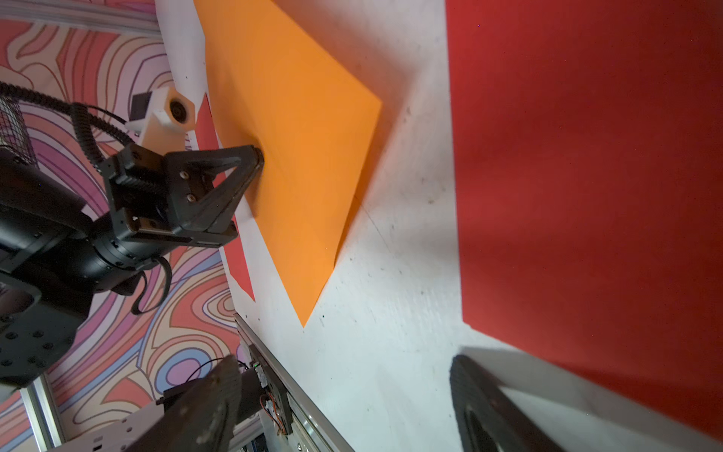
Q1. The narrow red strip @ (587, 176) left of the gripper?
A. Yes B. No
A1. B

